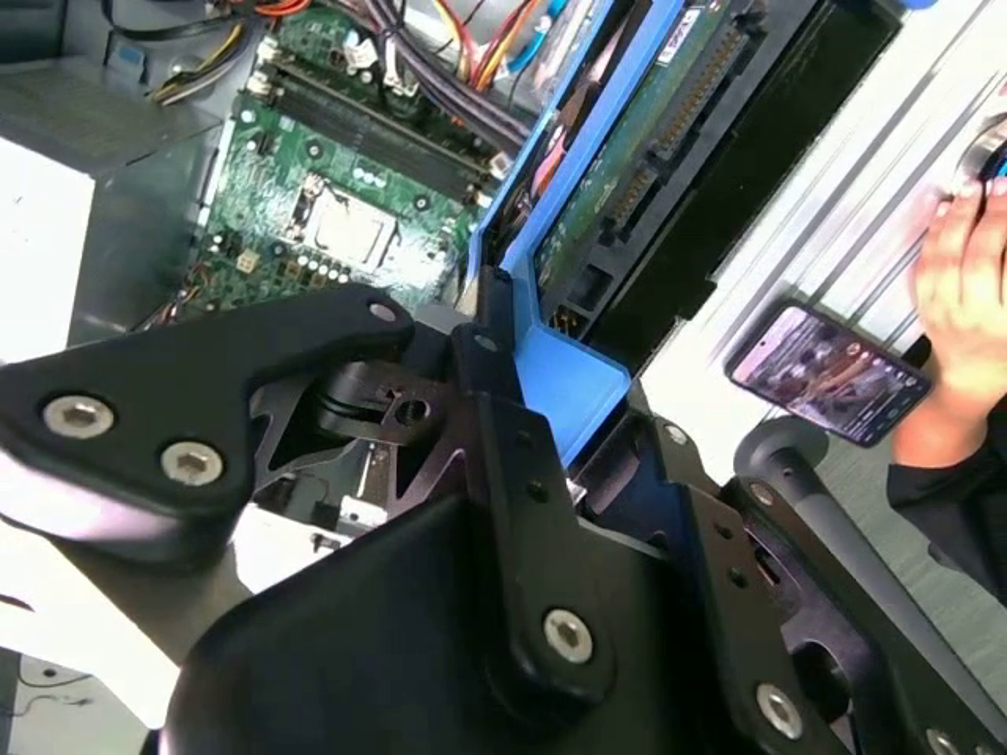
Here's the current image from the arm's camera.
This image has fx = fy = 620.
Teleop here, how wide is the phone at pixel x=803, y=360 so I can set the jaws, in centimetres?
8 centimetres

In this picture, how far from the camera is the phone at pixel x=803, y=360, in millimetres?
484 millimetres

